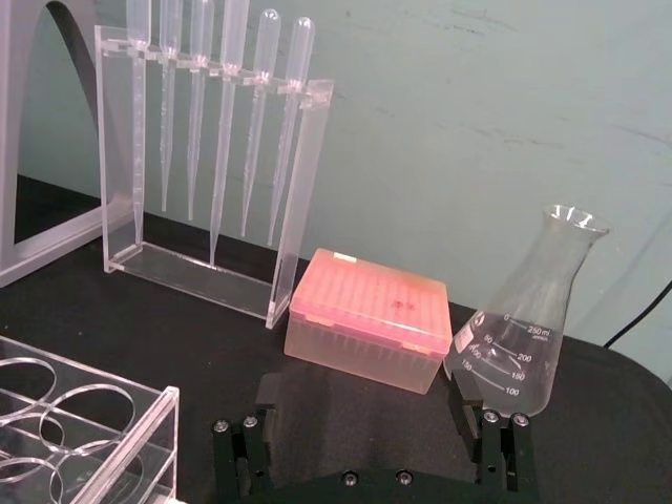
In the depth comparison of pixel (544, 203) and pixel (548, 481), the closer one is pixel (548, 481).
The picture puts pixel (252, 376) at a depth of 0.30 m.
Of pixel (230, 406) and pixel (175, 105), the more distant from the viewpoint is pixel (175, 105).
